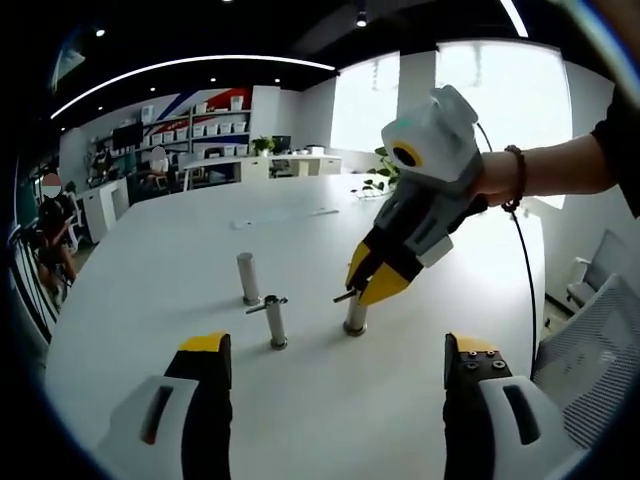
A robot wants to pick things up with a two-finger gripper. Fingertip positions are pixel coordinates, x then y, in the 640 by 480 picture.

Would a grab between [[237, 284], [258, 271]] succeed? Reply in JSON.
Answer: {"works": true}

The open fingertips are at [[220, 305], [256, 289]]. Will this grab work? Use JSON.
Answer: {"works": false, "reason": "misses"}

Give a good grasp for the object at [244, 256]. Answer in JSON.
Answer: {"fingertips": [[231, 281], [264, 276]]}

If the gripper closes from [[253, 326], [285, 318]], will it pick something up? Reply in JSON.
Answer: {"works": false, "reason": "too_narrow"}

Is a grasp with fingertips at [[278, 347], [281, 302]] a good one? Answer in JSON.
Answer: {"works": true}

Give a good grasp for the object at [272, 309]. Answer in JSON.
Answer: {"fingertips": [[253, 337], [285, 311]]}

